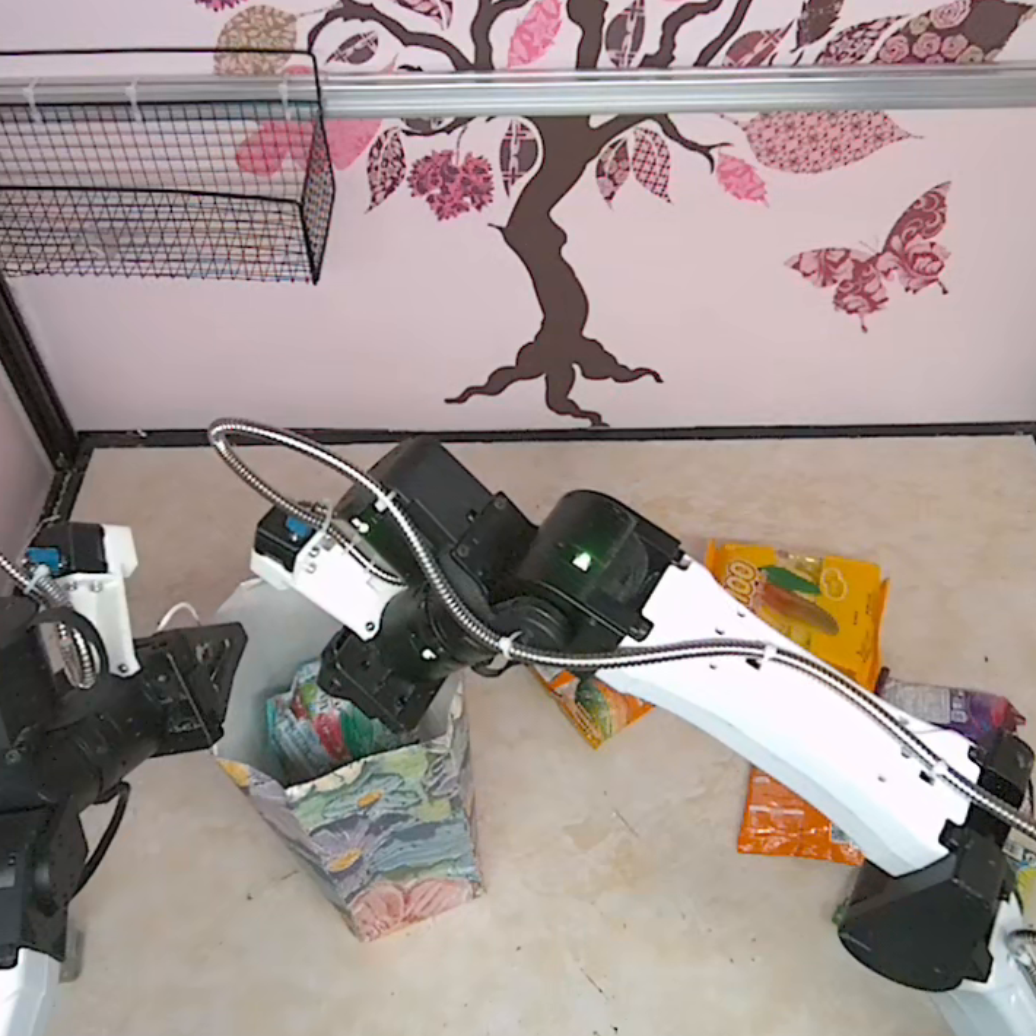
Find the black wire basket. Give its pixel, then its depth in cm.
(26, 158), 95.6 cm
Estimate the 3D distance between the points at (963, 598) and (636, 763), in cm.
40.1
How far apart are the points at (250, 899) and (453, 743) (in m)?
0.301
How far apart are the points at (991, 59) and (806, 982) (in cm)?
81.5
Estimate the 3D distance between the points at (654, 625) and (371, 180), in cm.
69.5
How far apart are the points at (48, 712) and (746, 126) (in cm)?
81.1
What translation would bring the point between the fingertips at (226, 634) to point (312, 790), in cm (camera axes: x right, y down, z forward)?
6.3, 9.7, -3.0
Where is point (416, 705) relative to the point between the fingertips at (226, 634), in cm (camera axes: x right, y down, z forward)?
13.4, 3.6, -7.4
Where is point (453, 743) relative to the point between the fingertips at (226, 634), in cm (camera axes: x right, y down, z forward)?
15.1, 7.5, 0.8
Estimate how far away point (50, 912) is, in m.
0.478
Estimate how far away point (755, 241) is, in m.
1.100
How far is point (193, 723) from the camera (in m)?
0.605
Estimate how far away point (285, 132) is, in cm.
94.1
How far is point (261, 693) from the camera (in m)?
0.833
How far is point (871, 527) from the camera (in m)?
1.162
